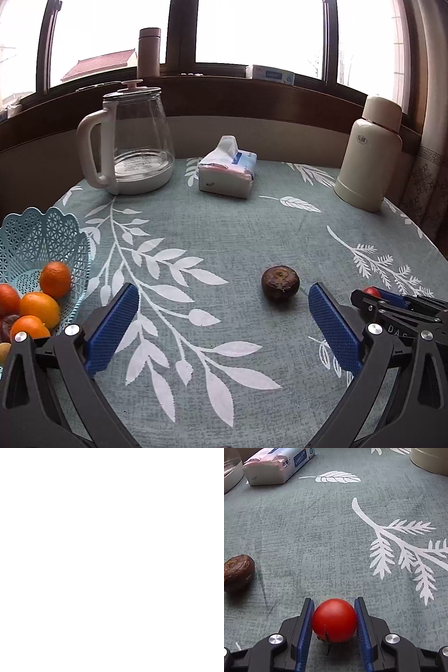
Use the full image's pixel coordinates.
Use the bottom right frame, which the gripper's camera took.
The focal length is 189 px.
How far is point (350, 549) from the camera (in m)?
0.168
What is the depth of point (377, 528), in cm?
17.8
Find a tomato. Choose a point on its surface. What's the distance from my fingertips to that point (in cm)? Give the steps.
Where the fingertips would meet: at (335, 607), depth ≈ 12.9 cm
Tomato: at (334, 620), depth ≈ 10.1 cm
Forward = object depth − fingertip depth = 10.1 − 12.9 = -2.8 cm
Right of the fingertips ≈ -0.1 cm
Down from the fingertips ≈ 0.0 cm
Straight-line distance = √(forward² + right² + down²) = √((-2.8)² + (-0.1)² + 0.0²) = 2.8 cm
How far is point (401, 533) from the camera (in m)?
0.168
